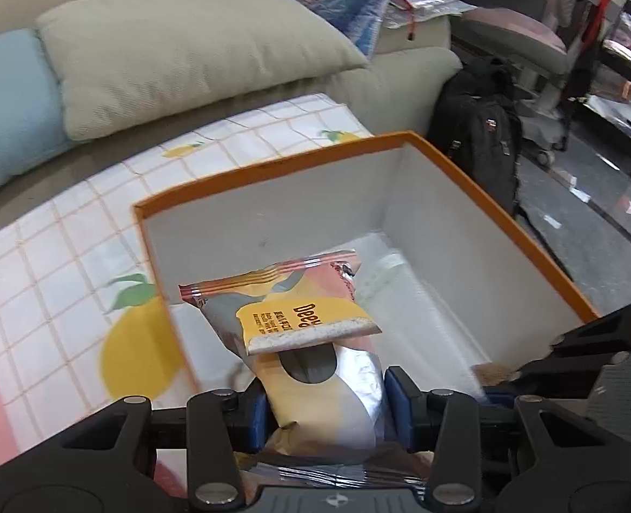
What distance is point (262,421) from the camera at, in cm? 10.5 centimetres
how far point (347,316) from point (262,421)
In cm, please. 4.2 centimetres
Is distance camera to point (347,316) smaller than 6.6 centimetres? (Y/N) N
